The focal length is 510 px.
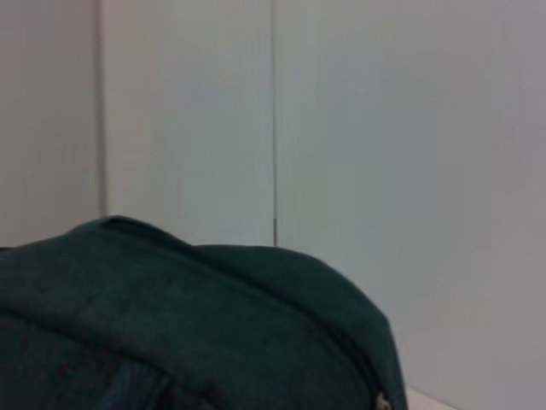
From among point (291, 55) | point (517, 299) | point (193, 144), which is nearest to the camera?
point (517, 299)

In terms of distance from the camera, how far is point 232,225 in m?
0.804

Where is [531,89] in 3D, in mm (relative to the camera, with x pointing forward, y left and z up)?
(425, -206, 96)

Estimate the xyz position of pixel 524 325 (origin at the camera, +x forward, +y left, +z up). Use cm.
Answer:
(44.4, -20.9, -10.0)

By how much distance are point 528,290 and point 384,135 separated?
0.207 m

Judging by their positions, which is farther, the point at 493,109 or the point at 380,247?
the point at 380,247

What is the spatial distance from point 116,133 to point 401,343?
911 mm

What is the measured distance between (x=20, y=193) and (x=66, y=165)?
0.413 feet

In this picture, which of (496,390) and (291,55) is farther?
(291,55)

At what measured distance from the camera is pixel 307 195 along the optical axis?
2.149 ft

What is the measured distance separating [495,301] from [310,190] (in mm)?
264

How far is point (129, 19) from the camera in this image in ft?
3.664

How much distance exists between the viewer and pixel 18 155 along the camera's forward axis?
1274mm

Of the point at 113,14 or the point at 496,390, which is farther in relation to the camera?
the point at 113,14

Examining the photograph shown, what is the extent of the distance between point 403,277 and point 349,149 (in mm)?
155

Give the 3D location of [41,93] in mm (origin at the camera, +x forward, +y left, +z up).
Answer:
(1283, 584, 279)

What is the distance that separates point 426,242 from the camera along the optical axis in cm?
51.7

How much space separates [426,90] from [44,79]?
1082 millimetres

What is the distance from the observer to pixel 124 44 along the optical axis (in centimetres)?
115.0

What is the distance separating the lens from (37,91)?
1280 mm

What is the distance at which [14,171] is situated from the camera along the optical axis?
1.274 meters

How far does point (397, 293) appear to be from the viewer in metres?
0.552

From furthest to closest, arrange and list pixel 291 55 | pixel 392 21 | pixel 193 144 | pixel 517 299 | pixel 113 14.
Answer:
1. pixel 113 14
2. pixel 193 144
3. pixel 291 55
4. pixel 392 21
5. pixel 517 299
